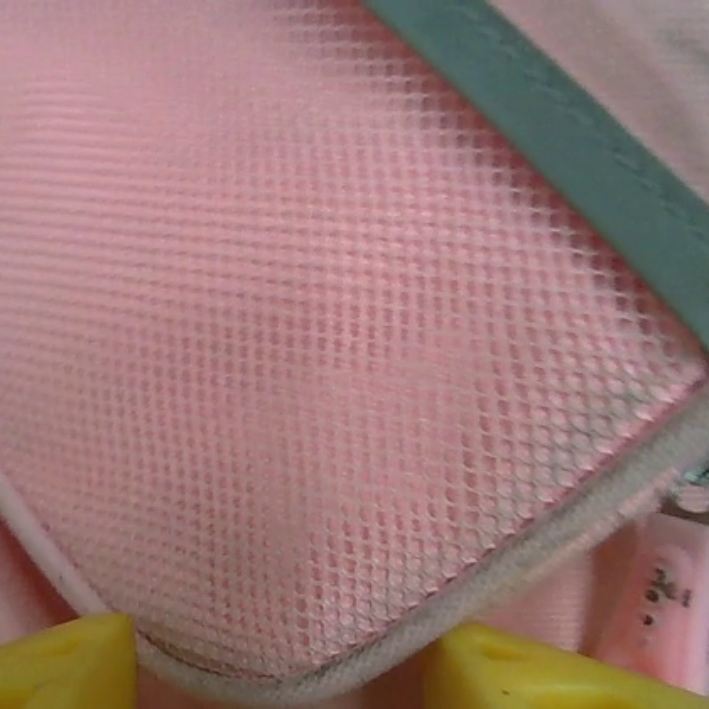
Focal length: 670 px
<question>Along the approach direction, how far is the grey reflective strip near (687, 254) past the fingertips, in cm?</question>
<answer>0.9 centimetres</answer>
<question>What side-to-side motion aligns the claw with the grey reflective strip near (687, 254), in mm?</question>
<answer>right by 48 millimetres</answer>
